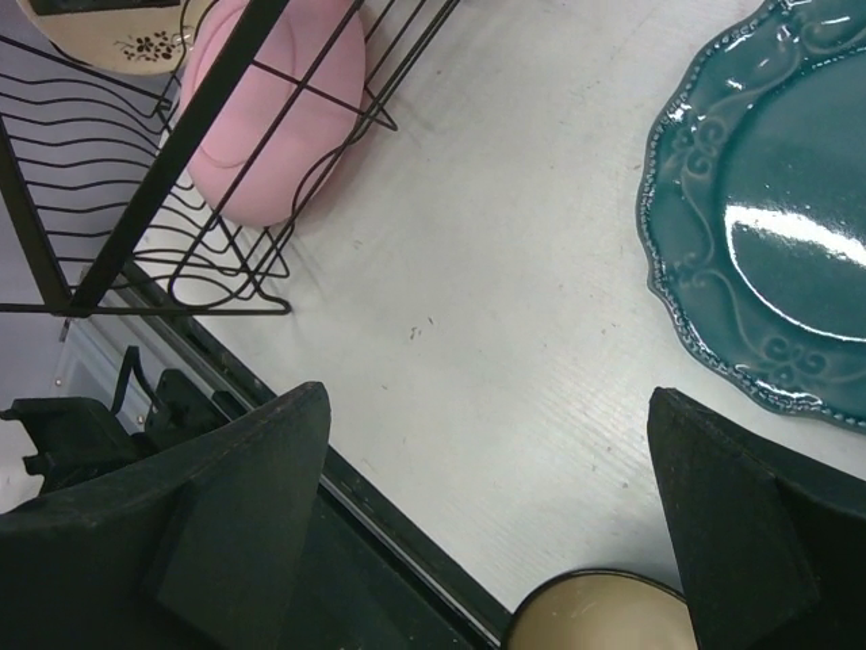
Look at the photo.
### Please estimate the fingertips' distance from the rack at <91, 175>. Roughly is fine.
Approx. 432 mm

### Please estimate the fingertips' distance from the teal plate at <859, 190>. Roughly is fine.
Approx. 213 mm

### Please estimate the fingertips' distance from the pink plate at <314, 129>. Roughly is fine.
Approx. 315 mm

